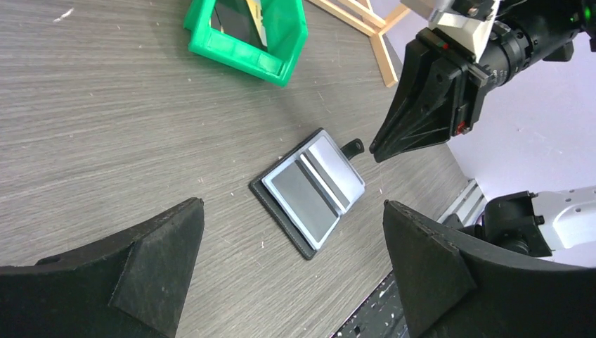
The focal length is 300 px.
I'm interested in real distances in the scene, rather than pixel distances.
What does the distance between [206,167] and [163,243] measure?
194 millimetres

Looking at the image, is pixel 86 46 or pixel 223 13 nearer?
pixel 86 46

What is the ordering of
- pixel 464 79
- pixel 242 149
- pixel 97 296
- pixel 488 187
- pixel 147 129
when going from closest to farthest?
1. pixel 97 296
2. pixel 464 79
3. pixel 147 129
4. pixel 242 149
5. pixel 488 187

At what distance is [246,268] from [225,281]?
2.4 cm

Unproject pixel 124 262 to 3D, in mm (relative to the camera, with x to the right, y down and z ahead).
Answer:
(-47, 25, 82)

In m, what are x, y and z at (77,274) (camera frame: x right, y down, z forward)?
(-0.047, 0.022, 0.065)

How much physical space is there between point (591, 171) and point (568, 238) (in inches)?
13.58

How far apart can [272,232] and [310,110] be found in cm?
19.4

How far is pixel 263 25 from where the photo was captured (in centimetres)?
40.8

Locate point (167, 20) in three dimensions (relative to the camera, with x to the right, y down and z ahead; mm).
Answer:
(-143, -165, 332)

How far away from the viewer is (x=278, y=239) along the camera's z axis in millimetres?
312

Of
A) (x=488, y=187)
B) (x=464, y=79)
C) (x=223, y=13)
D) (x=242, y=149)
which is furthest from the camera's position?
(x=488, y=187)

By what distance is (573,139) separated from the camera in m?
0.598

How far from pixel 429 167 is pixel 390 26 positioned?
310 millimetres

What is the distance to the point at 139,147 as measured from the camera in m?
0.260

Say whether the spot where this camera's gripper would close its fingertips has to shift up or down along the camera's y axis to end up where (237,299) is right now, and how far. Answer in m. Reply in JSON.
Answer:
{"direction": "down", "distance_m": 0.093}

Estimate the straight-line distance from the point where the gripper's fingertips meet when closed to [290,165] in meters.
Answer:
0.199

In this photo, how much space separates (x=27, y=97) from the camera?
0.222m

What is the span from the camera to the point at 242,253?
28.1cm

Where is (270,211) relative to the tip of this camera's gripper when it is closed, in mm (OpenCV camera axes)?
(-25, 24, 165)

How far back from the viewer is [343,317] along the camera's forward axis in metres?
0.324

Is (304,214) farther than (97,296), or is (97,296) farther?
(304,214)

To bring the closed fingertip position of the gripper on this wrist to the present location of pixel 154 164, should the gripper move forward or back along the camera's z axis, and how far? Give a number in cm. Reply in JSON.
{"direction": "forward", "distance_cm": 11.3}

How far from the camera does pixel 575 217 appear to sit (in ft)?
1.198

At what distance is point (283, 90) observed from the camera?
41.0 cm

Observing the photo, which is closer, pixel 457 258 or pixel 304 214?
pixel 457 258
